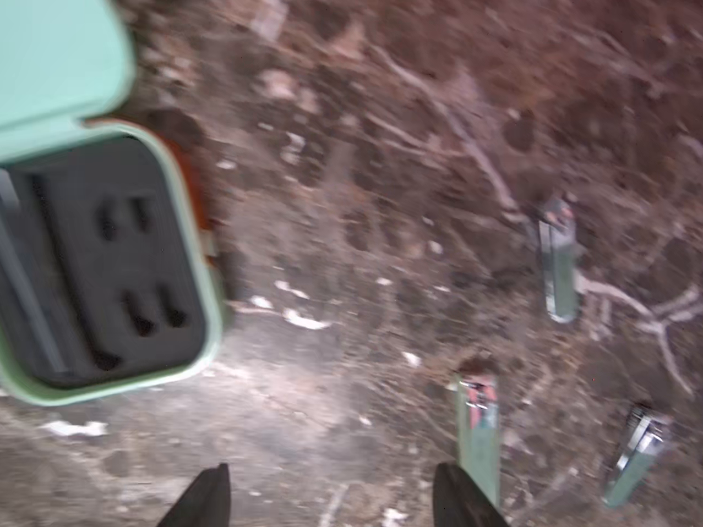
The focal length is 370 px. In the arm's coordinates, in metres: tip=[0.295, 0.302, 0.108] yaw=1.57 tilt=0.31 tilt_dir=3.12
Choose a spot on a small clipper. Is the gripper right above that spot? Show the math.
Small clipper: at (646, 439)
Spot straight below the gripper: (327, 349)
Offset right in the picture ≈ 0.171 m
Offset up in the picture ≈ -0.047 m
Picture right, in the arm's axes = (cos(yaw), sin(yaw)) = (cos(1.57), sin(1.57)) = (0.001, 1.000)
Picture up, in the arm's axes = (-sin(yaw), cos(yaw)) = (-1.000, 0.001)
Move = offset right × picture right + offset up × picture up = 0.171 × (0.001, 1.000) + (-0.047) × (-1.000, 0.001) = (0.047, 0.171) m
Goal = tip + move = (0.295, 0.302) + (0.047, 0.171) = (0.342, 0.473) m
Length of the move = √(0.047² + 0.171²) = 0.177 m
Lined up (within 0.02 m)? 0.177 ≥ 0.02, so no
